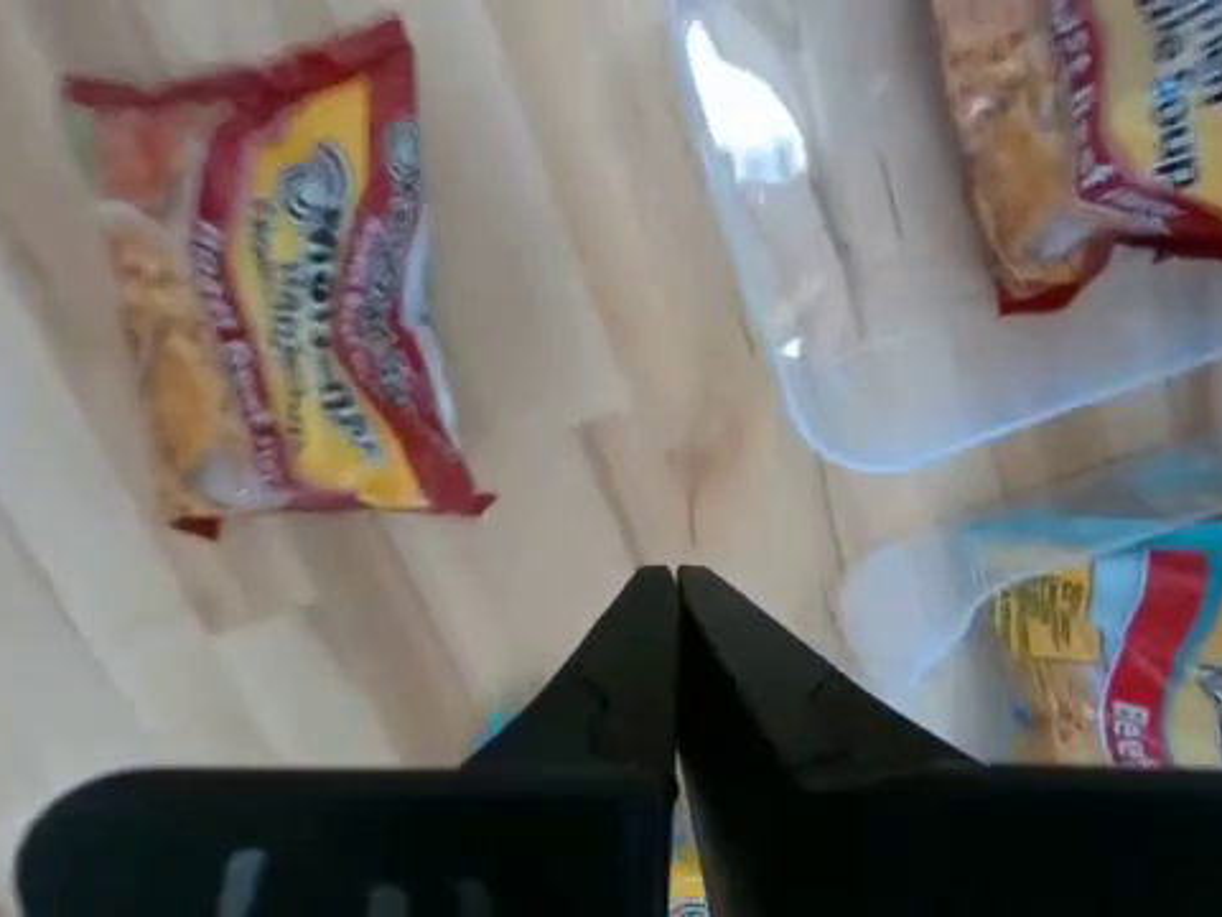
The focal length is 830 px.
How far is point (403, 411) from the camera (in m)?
0.246
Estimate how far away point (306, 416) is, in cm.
23.8
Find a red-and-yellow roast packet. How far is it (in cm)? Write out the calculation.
Position in the image: (253, 161)
Endpoints: (237, 69), (319, 510)
Size in pixels = sqrt((319 - 237)^2 + (510 - 69)^2) = 449 px
Physical size ≈ 13.2 cm
Depth = focal length * physical size / size in pixels = 830 * 13.2 / 449 = 24.4 cm
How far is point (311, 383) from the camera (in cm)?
23.7
